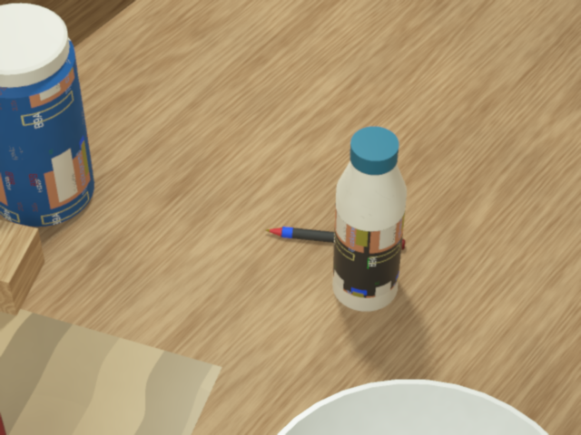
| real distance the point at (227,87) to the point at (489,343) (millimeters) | 308 |
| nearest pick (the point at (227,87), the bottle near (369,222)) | bottle near (369,222) |
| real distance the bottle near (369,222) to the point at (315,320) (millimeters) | 99 |
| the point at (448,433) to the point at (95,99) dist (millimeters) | 415 |
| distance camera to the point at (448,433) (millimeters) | 849 |
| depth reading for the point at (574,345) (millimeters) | 943 |
